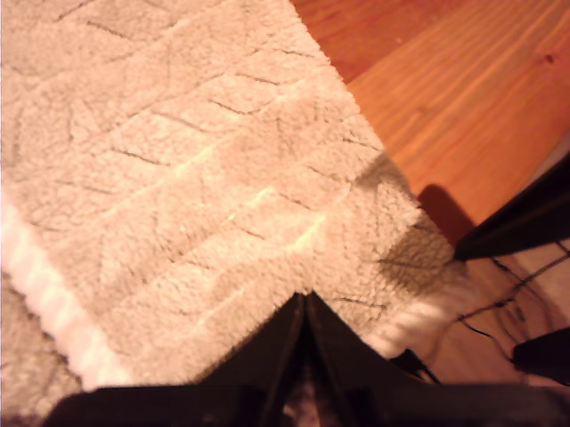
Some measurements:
The point at (164, 196) lies at roughly 12.3 centimetres from the camera.
The point at (12, 215) lies at roughly 10.7 centimetres from the camera.
In camera coordinates, the point at (202, 303) has a depth of 12.0 centimetres.
The point at (270, 305) lies at roughly 12.7 centimetres from the camera.
The distance of the point at (164, 196) from the point at (263, 360) is about 6.1 centimetres.
The straight-line distance between the point at (12, 215) and the point at (197, 244) is 4.8 centimetres.
